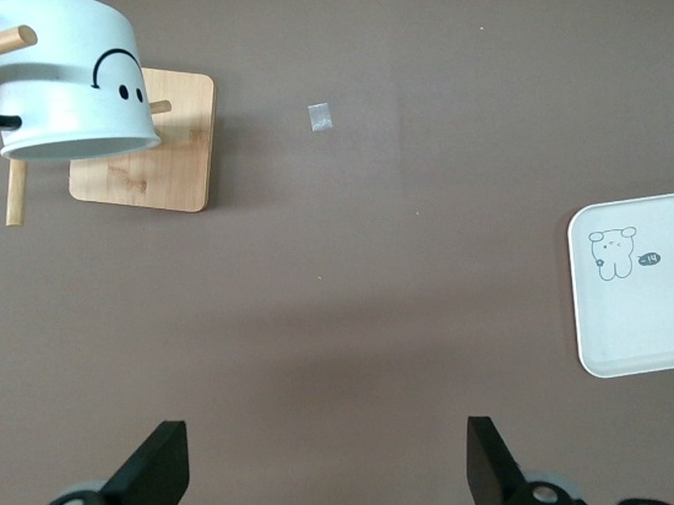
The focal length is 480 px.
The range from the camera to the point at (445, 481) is 0.599 m.
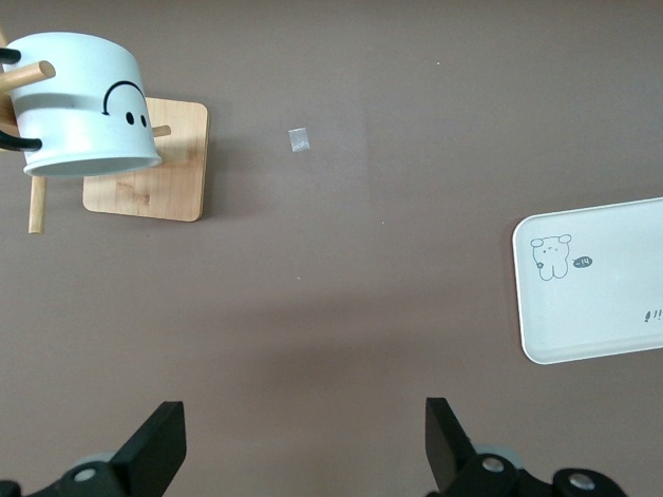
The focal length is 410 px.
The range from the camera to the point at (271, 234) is 0.573 m.
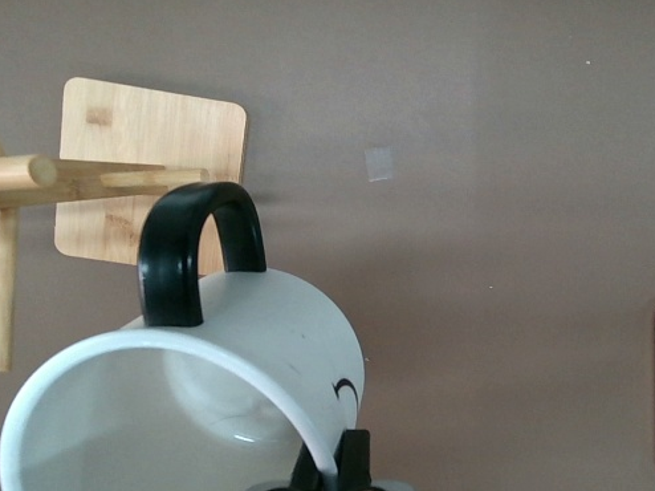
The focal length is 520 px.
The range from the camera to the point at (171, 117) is 0.479 m.
